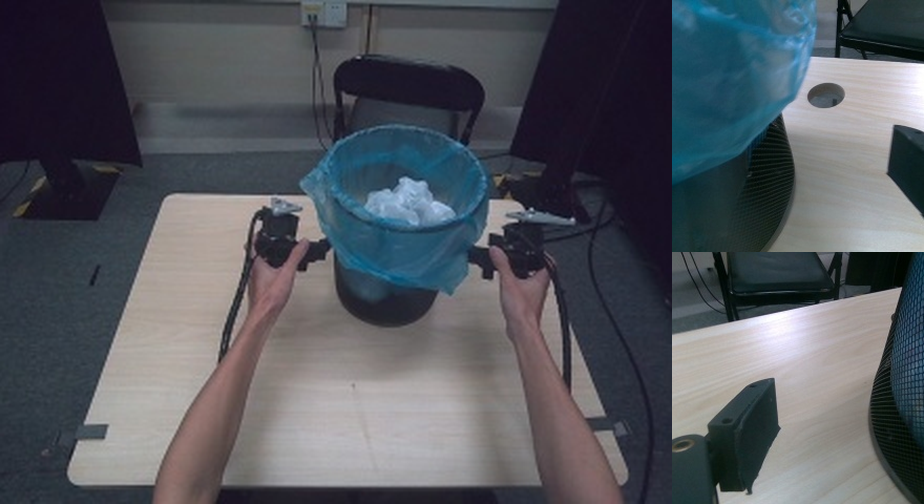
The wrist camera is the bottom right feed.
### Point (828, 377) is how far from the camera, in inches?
9.6

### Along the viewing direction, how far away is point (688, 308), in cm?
147.3

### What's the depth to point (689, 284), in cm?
164.8

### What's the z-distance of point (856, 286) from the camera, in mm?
1538

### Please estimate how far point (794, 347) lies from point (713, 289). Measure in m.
1.418

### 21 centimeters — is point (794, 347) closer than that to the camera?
no

